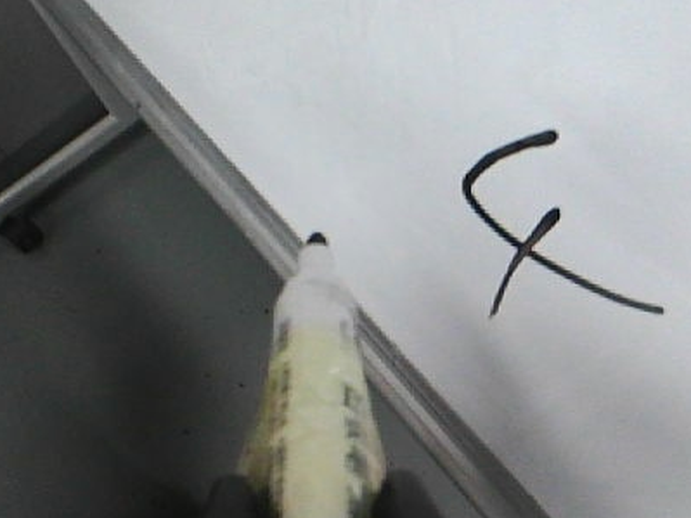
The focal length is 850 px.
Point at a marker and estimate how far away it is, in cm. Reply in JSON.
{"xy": [314, 459], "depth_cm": 10.7}
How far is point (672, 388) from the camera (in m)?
0.238
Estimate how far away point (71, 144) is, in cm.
139.9
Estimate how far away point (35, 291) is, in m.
1.387
